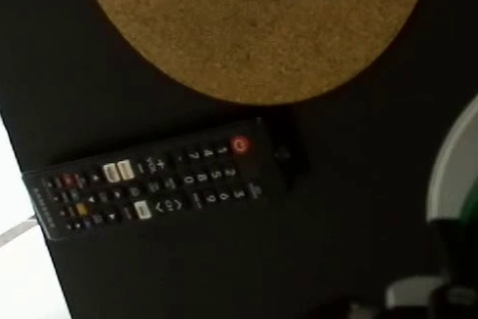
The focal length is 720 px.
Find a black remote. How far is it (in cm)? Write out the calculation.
Location: (201, 171)
Opposite edges: (146, 144), (163, 218)
Apparent size = √((163 − 146)² + (218 − 144)²) = 76 px
Physical size ≈ 4.1 cm
Distance = focal length × physical size ÷ apparent size = 720 × 4.1 ÷ 76 = 38.8 cm
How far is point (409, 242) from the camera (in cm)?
35.6
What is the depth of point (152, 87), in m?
0.374
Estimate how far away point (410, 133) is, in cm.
33.2
